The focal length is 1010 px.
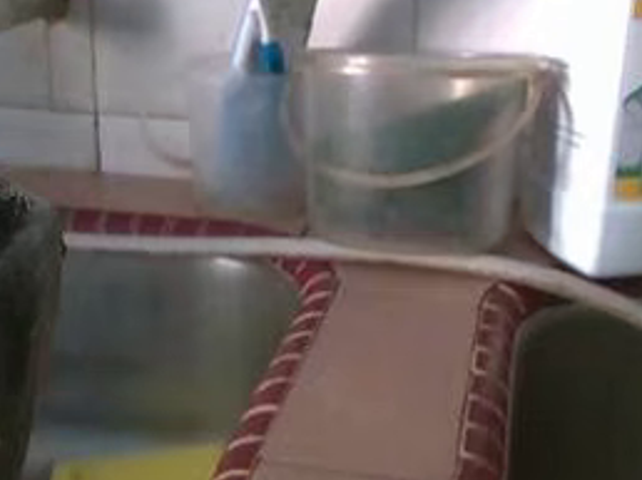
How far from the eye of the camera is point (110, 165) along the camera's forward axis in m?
0.598

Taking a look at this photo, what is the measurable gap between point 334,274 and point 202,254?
76 millimetres

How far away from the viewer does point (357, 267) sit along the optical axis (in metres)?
0.473

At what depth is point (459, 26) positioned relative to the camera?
533 millimetres

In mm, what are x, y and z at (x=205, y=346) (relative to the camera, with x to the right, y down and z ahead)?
(-60, 54, 520)

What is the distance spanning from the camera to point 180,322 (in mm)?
521

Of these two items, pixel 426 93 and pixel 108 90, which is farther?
pixel 108 90

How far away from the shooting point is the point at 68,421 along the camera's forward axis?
1.844 ft

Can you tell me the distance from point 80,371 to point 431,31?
0.266 m

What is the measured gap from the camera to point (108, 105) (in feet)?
1.930

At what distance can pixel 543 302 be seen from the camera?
46.2 cm

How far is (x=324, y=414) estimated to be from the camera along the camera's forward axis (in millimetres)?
356

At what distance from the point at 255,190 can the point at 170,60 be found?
0.353ft

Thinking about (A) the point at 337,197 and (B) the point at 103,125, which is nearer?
(A) the point at 337,197

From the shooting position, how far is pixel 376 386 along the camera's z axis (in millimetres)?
374

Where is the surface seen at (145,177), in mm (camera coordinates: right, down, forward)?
(-103, -38, 586)

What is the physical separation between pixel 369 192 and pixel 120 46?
20.7cm

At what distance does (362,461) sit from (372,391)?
0.148ft

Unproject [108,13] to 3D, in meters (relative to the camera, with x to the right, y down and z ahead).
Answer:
(-0.123, -0.131, 0.569)

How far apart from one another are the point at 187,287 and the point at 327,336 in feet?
0.412
